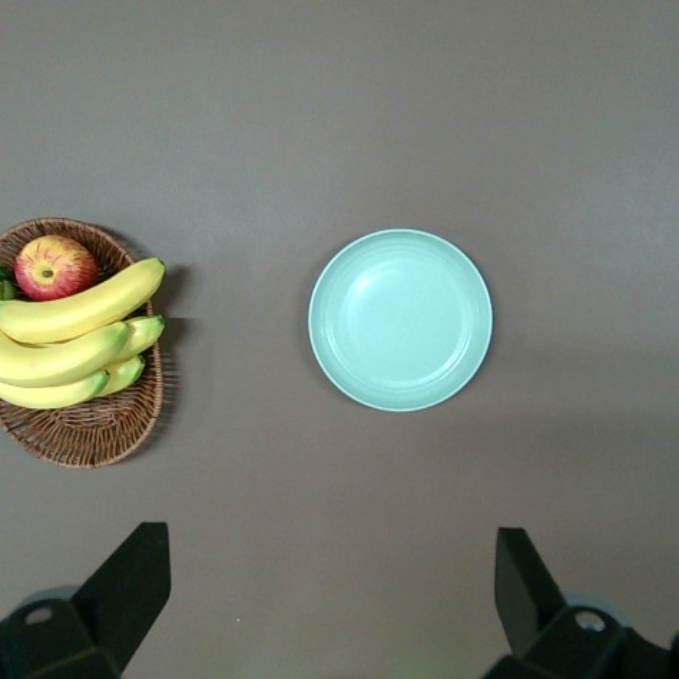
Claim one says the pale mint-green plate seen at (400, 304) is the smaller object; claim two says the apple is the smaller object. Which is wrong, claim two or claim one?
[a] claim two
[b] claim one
b

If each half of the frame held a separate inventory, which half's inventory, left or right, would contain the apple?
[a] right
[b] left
b

